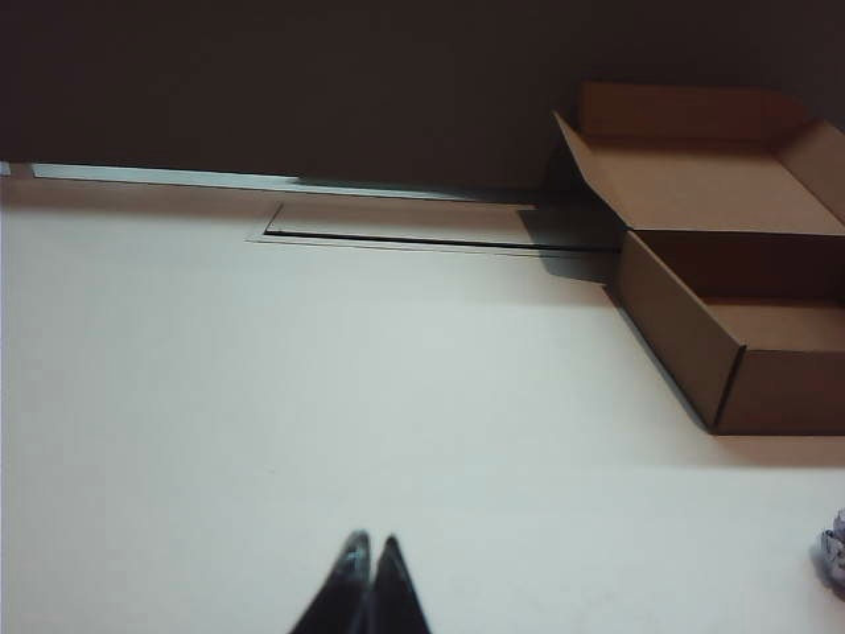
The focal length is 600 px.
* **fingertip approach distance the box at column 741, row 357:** 22.4 cm.
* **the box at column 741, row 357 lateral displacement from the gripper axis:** 18.0 cm right.
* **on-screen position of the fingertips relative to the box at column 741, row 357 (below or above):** Below.
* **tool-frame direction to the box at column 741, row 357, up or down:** Down.
